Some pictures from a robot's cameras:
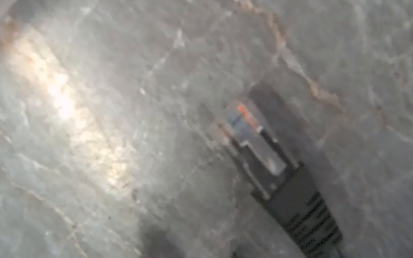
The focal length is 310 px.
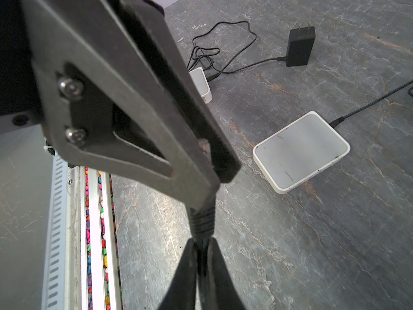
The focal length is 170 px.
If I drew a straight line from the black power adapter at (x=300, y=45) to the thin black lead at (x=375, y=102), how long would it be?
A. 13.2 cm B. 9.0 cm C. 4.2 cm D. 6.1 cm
A

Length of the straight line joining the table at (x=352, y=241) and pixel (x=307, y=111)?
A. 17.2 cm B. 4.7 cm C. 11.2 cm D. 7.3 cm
A

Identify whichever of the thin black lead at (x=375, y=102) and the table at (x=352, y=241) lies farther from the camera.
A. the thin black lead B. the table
A

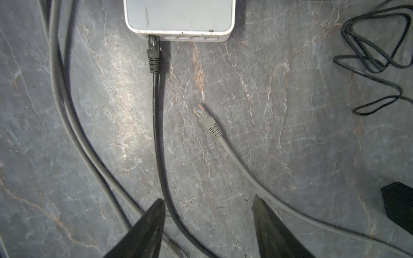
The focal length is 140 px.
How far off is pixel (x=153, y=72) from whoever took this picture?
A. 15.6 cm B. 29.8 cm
A

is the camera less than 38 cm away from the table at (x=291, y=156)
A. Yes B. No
A

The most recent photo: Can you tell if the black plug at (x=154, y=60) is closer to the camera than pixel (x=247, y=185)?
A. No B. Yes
B

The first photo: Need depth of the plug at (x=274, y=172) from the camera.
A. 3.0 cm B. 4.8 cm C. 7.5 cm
C

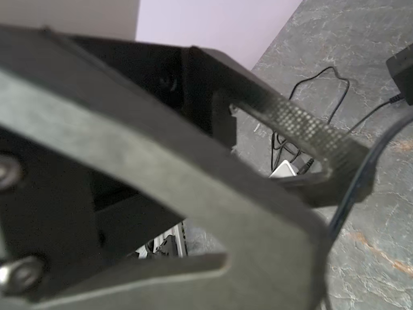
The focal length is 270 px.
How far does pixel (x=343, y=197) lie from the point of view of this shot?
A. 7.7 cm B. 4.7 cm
A

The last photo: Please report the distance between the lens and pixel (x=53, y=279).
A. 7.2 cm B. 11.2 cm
A

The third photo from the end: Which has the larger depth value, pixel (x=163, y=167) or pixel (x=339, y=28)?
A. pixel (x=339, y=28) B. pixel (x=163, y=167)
A

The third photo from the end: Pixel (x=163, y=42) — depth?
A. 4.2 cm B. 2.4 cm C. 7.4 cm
C

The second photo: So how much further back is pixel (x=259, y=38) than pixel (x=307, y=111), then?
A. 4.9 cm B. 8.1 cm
B

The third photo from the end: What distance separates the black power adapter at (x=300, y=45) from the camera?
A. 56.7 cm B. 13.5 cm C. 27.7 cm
C

